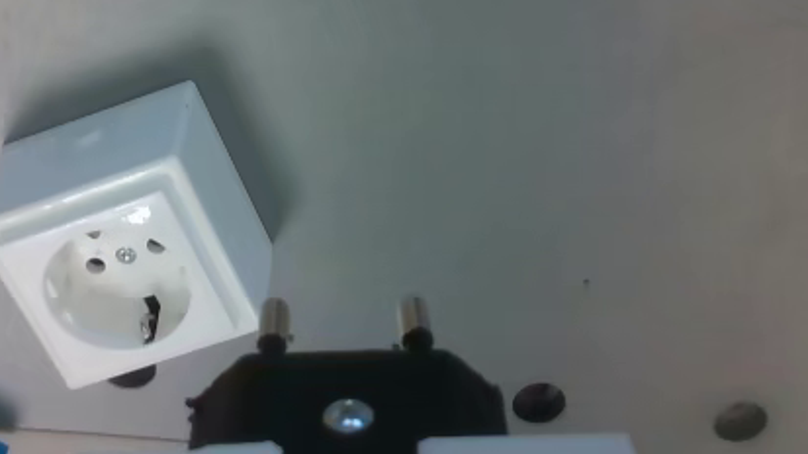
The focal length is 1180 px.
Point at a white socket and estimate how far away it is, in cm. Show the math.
Position in the image: (118, 229)
Edges: (5, 281), (247, 197)
Size in the image = sqrt((247 - 5)^2 + (281 - 197)^2) = 256 px
Physical size: about 7.4 cm
Distance = focal length * physical size / size in the image = 1180 * 7.4 / 256 = 34.1 cm
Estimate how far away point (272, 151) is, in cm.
35.2
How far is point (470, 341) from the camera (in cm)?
39.0
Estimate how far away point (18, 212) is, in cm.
31.0
